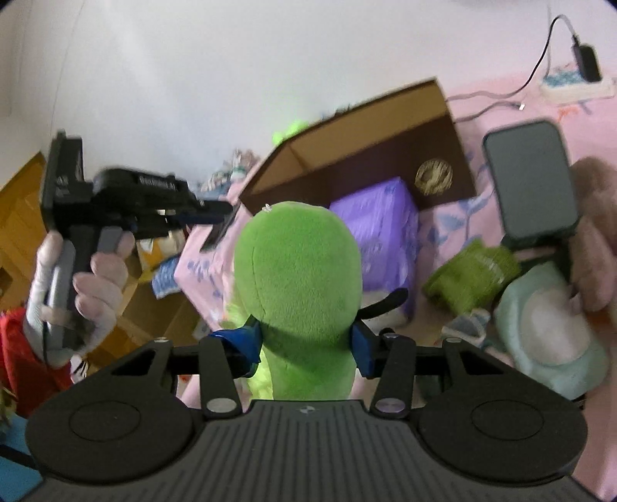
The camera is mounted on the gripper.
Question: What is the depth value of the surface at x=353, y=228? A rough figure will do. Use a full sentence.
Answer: The surface at x=353, y=228 lies at roughly 29 cm from the camera.

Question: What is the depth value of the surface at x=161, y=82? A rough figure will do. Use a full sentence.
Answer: The surface at x=161, y=82 lies at roughly 83 cm from the camera.

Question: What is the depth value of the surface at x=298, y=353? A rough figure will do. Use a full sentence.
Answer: The surface at x=298, y=353 lies at roughly 12 cm from the camera.

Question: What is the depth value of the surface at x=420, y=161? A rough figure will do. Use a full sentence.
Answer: The surface at x=420, y=161 lies at roughly 29 cm from the camera.

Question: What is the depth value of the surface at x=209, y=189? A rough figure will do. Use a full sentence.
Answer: The surface at x=209, y=189 lies at roughly 98 cm from the camera.

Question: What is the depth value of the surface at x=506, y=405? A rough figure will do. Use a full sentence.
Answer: The surface at x=506, y=405 lies at roughly 5 cm from the camera.

